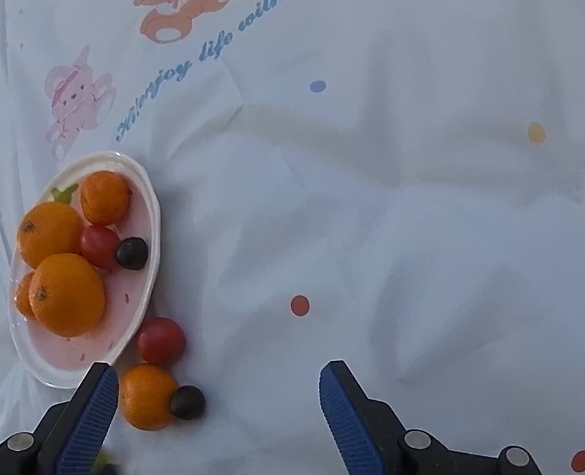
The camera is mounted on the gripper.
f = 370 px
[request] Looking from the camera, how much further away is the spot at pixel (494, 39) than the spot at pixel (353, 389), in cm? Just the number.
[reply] 7
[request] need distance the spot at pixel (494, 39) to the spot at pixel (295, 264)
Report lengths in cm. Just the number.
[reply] 18
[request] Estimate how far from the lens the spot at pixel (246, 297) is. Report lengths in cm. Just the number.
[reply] 20
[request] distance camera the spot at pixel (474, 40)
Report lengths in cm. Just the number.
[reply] 18
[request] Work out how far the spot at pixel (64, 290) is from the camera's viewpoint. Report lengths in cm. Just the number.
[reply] 22
